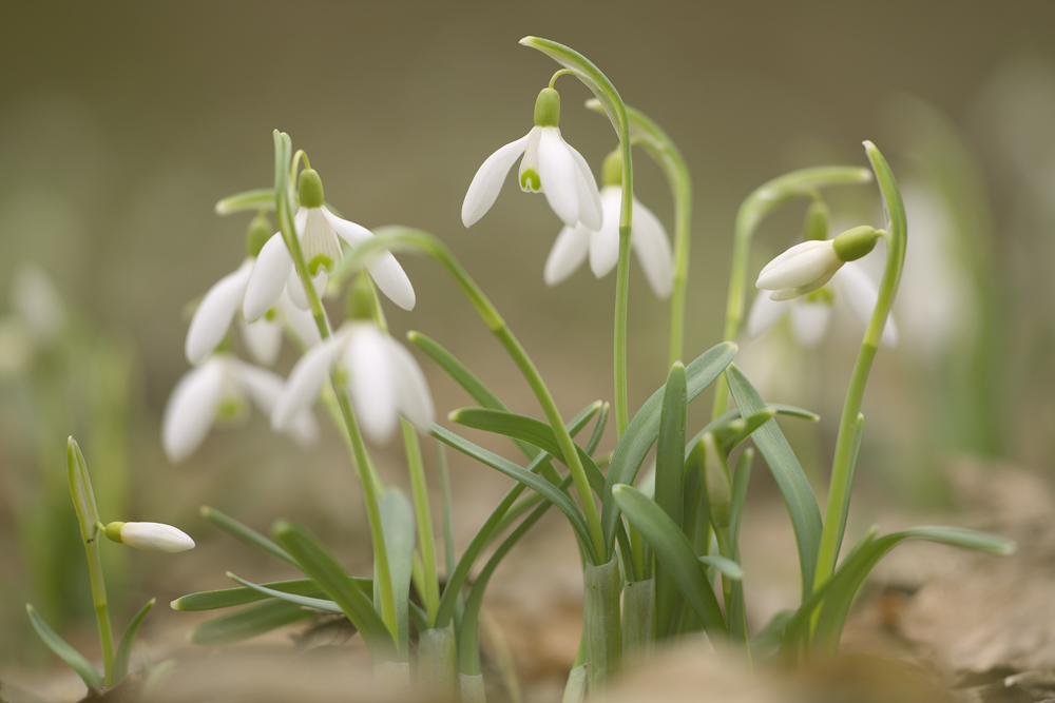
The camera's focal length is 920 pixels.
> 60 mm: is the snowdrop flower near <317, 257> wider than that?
Nope.
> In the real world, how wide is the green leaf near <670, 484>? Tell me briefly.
About 5 mm across.
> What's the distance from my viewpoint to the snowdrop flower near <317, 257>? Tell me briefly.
It's roughly 163 mm from the lens.
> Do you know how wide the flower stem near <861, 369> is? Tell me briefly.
Roughly 3 mm.
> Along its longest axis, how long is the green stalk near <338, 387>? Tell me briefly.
Roughly 89 mm.
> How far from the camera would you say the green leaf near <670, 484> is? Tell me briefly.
167 mm, roughly.
